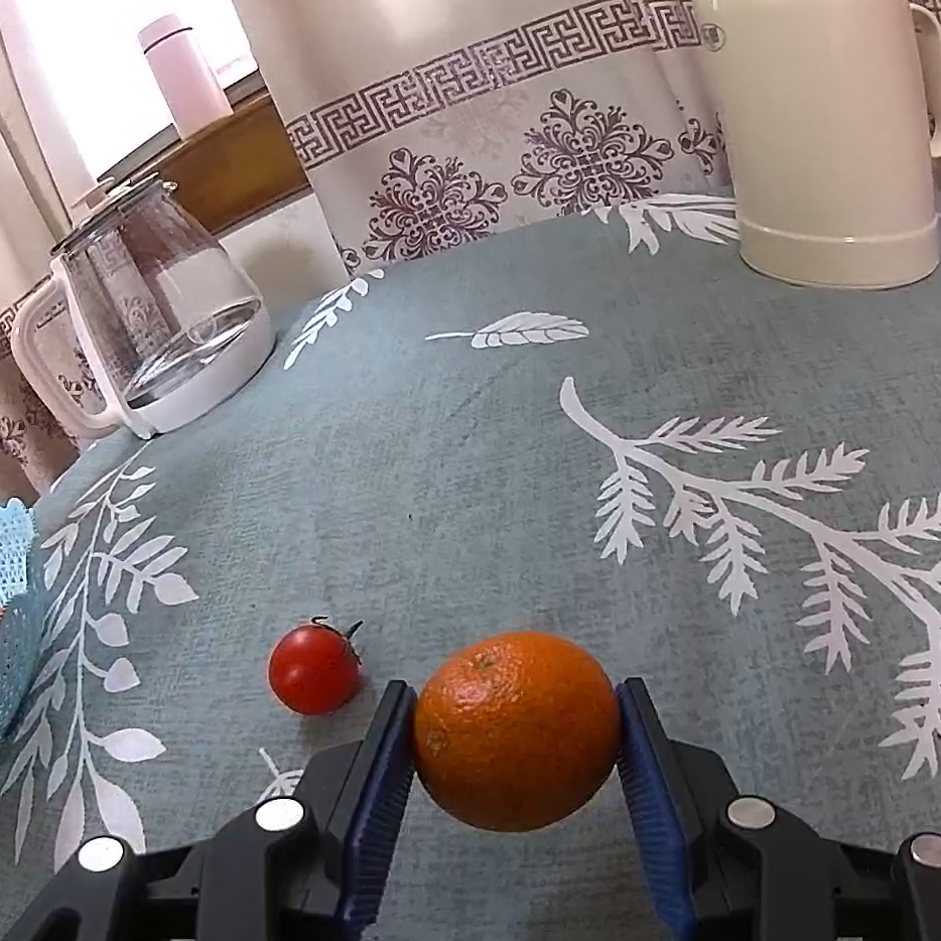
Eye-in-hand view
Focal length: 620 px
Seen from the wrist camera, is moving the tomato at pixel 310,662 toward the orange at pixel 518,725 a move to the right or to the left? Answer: Right
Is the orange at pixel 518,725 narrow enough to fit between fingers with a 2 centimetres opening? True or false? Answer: False
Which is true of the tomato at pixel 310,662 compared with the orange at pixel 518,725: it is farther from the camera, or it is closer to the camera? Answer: Farther
